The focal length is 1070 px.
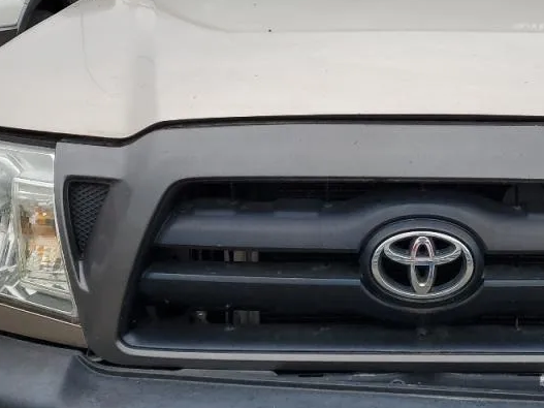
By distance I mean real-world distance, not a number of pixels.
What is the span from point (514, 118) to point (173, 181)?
58cm

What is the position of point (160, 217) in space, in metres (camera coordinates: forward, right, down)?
(1.81, -0.18, 0.02)

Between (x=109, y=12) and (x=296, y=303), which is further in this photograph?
(x=109, y=12)

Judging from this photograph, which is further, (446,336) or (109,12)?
(109,12)

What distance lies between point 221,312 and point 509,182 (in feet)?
1.83

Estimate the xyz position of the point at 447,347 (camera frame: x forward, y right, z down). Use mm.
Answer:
(1781, 295, 242)

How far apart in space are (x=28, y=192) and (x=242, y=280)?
404mm

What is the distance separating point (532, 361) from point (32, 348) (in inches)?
33.7

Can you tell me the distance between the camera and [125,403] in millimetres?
1779

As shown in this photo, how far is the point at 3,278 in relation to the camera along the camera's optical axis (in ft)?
6.33

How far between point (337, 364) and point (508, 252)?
0.34 m

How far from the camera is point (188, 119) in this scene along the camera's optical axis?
1.84 m

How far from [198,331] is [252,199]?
246 millimetres

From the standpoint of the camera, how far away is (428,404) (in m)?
1.71

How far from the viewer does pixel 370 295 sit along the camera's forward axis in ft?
5.81

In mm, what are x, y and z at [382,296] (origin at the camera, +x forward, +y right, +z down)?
(1761, 183, 154)

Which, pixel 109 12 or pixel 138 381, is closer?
pixel 138 381

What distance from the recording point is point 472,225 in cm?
173

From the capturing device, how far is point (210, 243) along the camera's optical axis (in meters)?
1.80

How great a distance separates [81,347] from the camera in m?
1.89

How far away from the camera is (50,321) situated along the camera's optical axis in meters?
1.89
